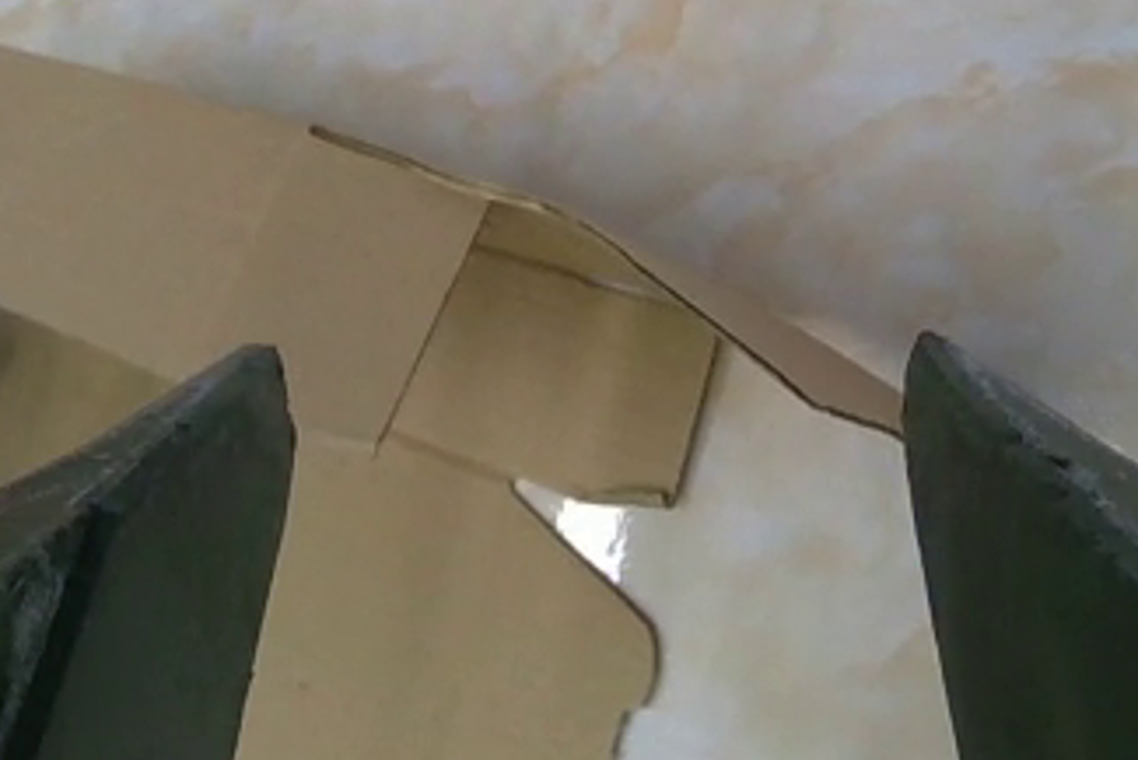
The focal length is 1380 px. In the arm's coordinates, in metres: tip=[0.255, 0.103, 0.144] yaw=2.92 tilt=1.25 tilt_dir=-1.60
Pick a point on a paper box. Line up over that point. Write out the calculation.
Paper box: at (474, 341)
Where the gripper would land: (956, 491)
Offset right in the picture ≈ -0.111 m
Offset up in the picture ≈ 0.039 m
Picture right, in the arm's axes = (cos(yaw), sin(yaw)) = (cos(2.92), sin(2.92)) = (-0.976, 0.220)
Picture up, in the arm's axes = (-sin(yaw), cos(yaw)) = (-0.220, -0.976)
Move = offset right · picture right + offset up · picture up = -0.111 · (-0.976, 0.220) + 0.039 · (-0.220, -0.976) = (0.100, -0.062) m
New position = tip + move = (0.255, 0.103) + (0.100, -0.062) = (0.355, 0.041) m
Distance to move = √(0.100² + (-0.062)²) = 0.118 m
Lined up to begin with (within 0.02 m)? 0.118 ≥ 0.02, so no
